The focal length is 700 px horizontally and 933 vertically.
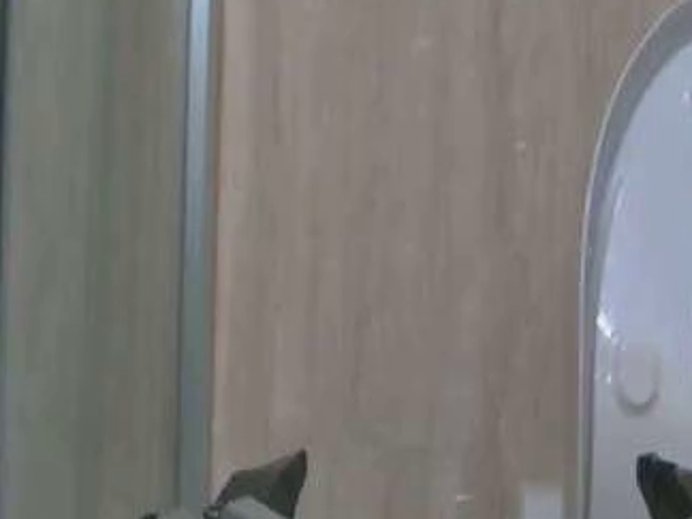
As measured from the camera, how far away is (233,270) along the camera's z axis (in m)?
0.92

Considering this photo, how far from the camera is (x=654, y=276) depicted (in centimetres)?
52.6

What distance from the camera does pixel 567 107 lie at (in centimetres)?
85.8

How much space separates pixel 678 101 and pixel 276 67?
0.52m

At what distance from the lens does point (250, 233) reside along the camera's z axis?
915mm

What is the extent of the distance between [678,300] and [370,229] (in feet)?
1.45

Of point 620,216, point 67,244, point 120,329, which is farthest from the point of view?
point 120,329

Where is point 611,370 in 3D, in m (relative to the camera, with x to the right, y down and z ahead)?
(0.203, 0.064, 0.511)

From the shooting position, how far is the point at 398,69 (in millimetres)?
887

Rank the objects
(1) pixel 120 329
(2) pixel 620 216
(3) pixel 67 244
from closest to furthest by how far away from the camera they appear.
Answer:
(2) pixel 620 216, (3) pixel 67 244, (1) pixel 120 329

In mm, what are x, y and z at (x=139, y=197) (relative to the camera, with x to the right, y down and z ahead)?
(-238, -54, 851)

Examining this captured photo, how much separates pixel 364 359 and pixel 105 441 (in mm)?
301

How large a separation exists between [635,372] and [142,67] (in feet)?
2.01

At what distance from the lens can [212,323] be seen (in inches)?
36.20

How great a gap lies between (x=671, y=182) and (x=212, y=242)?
574mm

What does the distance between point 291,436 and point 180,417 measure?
135mm

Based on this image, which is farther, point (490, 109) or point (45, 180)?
point (490, 109)

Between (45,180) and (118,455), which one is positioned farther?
(118,455)

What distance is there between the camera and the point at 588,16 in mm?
854

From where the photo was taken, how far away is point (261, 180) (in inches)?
35.97

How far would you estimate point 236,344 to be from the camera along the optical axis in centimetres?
91.6

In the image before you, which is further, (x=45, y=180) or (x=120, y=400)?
(x=120, y=400)

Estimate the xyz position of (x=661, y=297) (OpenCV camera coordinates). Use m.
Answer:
(0.247, 0.023, 0.520)
